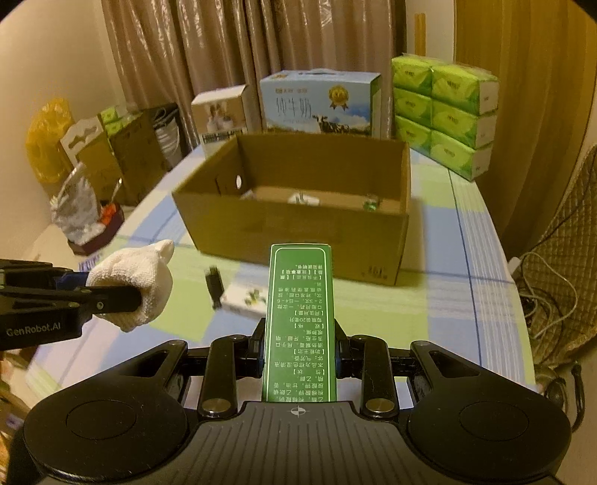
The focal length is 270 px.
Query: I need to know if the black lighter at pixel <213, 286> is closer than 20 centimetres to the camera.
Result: No.
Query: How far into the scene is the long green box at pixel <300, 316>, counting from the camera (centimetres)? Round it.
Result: The depth is 11 centimetres.
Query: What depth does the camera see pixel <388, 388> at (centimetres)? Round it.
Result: 7 centimetres.
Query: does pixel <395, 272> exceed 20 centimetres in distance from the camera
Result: Yes.
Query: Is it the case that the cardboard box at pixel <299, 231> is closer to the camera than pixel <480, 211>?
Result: Yes.
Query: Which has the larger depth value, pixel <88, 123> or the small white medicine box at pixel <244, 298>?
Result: The more distant is pixel <88, 123>.
